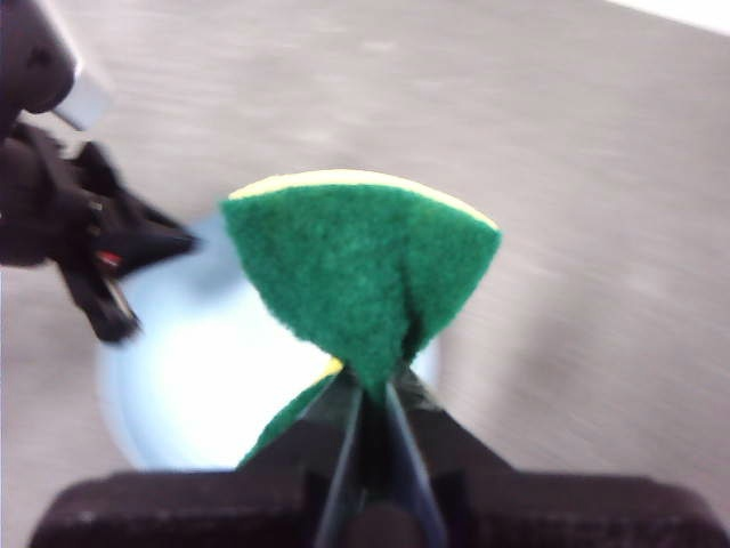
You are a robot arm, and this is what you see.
The point at (228,337) lies at roughly 14.9 inches from the camera.
The point at (536,249) lies at roughly 16.3 inches from the camera.
The point at (436,161) lies at roughly 18.4 inches from the camera.
The point at (410,19) lies at roughly 22.7 inches from the camera.
The point at (122,126) lies at roughly 19.9 inches from the camera.
